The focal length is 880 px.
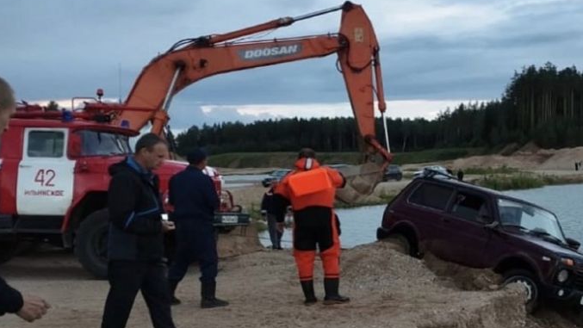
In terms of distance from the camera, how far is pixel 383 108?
18433 mm

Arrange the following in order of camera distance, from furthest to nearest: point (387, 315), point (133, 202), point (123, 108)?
point (123, 108), point (387, 315), point (133, 202)

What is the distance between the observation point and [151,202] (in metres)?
7.33

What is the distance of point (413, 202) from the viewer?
1439 cm

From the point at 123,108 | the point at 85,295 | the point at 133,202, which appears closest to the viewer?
the point at 133,202

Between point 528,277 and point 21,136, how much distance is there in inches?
309

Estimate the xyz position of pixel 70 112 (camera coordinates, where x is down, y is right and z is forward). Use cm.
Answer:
(-82, -352, 1422)

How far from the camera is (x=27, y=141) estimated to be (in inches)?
541

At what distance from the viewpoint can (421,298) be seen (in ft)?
34.7

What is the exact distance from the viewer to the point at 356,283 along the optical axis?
12.4 meters

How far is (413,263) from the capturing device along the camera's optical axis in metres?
13.2

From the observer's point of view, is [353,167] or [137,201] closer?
[137,201]

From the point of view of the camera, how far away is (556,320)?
1170cm

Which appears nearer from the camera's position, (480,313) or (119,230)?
(119,230)

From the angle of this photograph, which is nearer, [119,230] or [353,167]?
[119,230]

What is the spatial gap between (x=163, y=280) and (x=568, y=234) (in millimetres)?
20097

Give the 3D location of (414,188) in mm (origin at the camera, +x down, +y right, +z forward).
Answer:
(397, 2028, 14465)

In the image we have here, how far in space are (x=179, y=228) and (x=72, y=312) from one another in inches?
60.2

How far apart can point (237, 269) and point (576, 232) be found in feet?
49.4

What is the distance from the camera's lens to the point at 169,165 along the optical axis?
46.1 feet

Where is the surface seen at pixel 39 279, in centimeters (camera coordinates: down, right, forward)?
(179, -390, 1384)

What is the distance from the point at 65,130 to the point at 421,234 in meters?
5.83

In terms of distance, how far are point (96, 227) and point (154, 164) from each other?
19.2 ft
